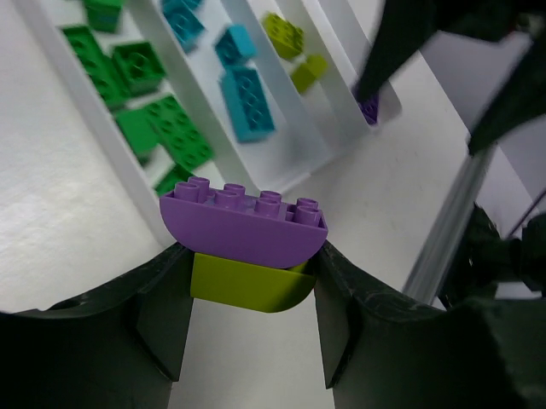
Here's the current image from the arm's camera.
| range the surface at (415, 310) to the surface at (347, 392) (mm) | 31 |
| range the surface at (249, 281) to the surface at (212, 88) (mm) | 235 |
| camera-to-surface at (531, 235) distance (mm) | 406 |
